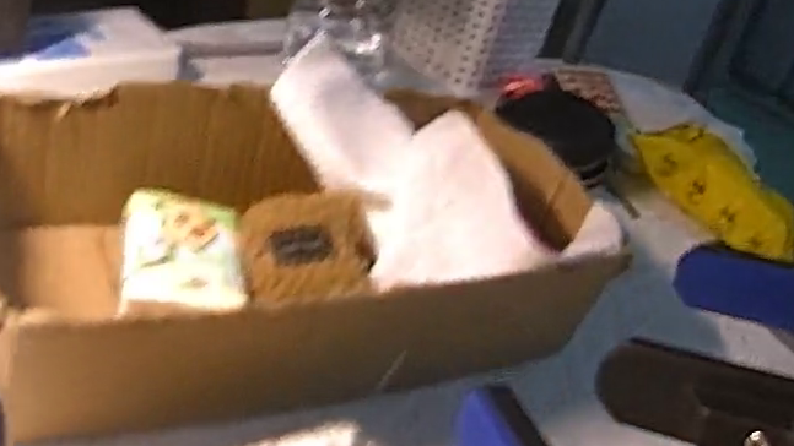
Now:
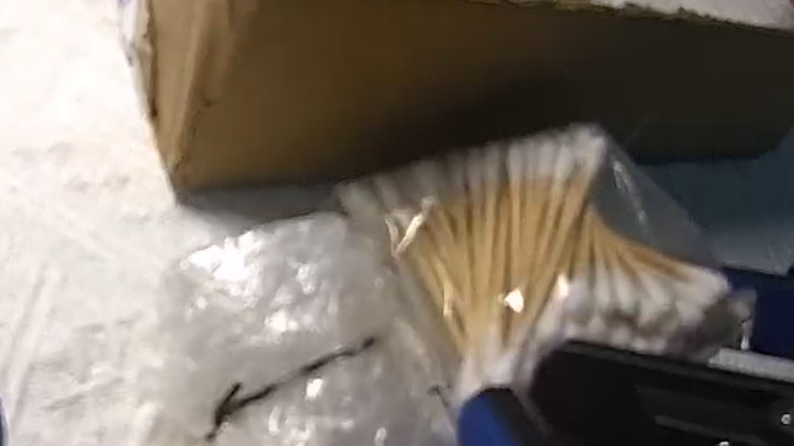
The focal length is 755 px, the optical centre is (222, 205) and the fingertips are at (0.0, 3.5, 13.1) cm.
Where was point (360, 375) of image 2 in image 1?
out of view
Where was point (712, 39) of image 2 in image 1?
[456, 294]
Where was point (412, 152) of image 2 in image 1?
[192, 418]
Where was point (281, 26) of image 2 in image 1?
[40, 350]
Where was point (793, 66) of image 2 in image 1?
[548, 293]
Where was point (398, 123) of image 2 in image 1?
[173, 399]
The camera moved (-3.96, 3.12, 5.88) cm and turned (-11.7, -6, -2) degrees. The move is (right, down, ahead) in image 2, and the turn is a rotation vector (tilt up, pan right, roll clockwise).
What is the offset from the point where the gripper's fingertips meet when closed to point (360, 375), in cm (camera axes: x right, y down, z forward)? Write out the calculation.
Match in image 1: out of view, so can't triangulate
Depth by eye ≈ 12.2 cm
Right of the camera = (x - centre x) · depth / focal length = (360 - 222) · 12.2 / 755 = 2.2 cm
Down from the camera = (y - centre y) · depth / focal length = (375 - 205) · 12.2 / 755 = 2.7 cm
From the fingertips = (right, down, depth) - fingertips = (2.2, 2.7, 12.2) - (0.0, 3.5, 13.1) = (2.2, -0.8, -0.9) cm
Between the fingers? maybe
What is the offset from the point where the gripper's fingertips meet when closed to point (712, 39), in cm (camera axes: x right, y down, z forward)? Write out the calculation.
Match in image 1: (456, 294)
Lens distortion: too large to triangulate
Depth by eye ≈ 17.5 cm
Right of the camera ≈ 13.7 cm
Down from the camera ≈ -4.6 cm
From the fingertips = (right, down, depth) - fingertips = (13.7, -4.6, 17.5) - (0.0, 3.5, 13.1) = (13.7, -8.1, 4.4) cm
Between the fingers? no
